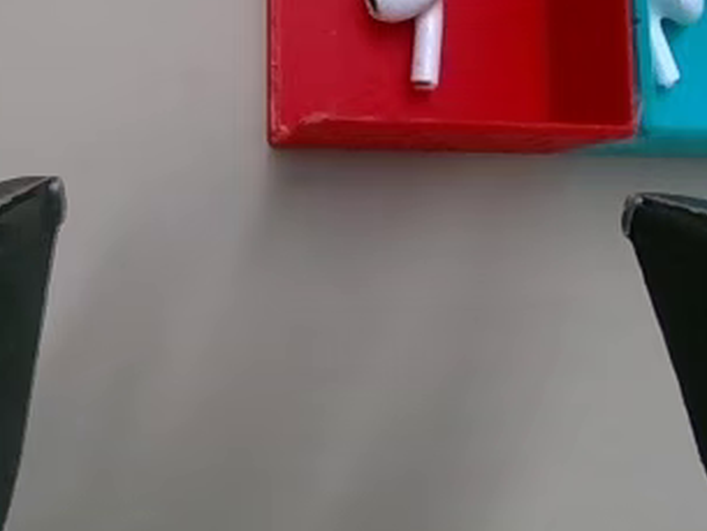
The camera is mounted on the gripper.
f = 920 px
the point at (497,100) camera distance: 8.3 inches
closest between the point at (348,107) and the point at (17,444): the point at (17,444)
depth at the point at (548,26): 8.4 inches
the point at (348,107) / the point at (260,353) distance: 2.2 inches
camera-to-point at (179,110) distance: 7.4 inches
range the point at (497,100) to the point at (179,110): 2.9 inches
